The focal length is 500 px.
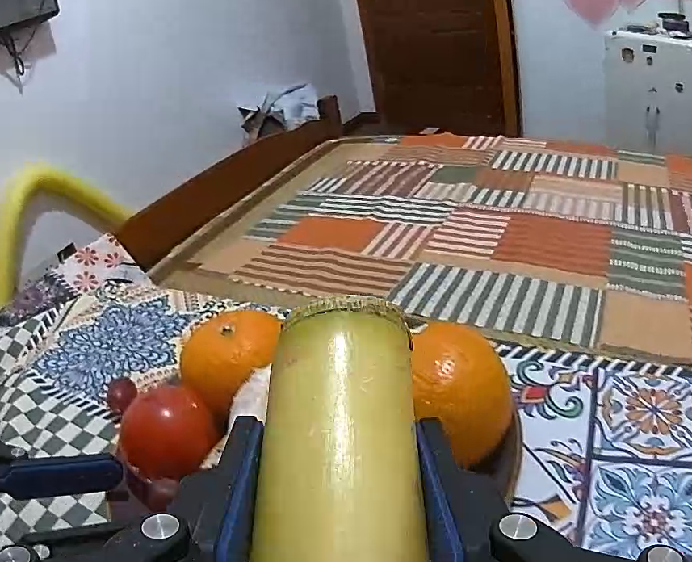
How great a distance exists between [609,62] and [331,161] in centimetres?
99.7

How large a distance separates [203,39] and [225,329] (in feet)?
6.026

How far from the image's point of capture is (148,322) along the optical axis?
0.385 meters

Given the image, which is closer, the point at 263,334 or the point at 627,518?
the point at 627,518

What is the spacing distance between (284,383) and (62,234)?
1482 mm

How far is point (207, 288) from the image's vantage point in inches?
31.58

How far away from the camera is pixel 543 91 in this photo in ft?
6.055

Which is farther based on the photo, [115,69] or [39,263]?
[115,69]

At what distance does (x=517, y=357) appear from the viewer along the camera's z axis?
0.278m

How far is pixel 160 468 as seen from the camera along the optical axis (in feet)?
0.638

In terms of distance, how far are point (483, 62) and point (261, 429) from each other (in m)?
2.717

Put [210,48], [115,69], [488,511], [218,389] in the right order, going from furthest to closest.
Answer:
[210,48], [115,69], [218,389], [488,511]

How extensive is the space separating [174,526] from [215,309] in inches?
12.52

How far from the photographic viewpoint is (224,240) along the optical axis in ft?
3.129

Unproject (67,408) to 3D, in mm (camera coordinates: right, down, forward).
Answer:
(-192, 85, 299)

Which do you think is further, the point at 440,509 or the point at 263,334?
the point at 263,334

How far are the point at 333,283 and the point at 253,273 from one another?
0.500 feet

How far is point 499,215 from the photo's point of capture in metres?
0.850

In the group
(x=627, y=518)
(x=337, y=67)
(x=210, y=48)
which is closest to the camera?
(x=627, y=518)

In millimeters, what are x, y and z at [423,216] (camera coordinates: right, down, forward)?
(141, -117, 898)

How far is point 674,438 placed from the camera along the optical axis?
20.1 cm

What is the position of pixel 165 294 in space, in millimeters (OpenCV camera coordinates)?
(-159, 11, 423)

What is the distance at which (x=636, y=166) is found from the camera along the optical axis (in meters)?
0.981
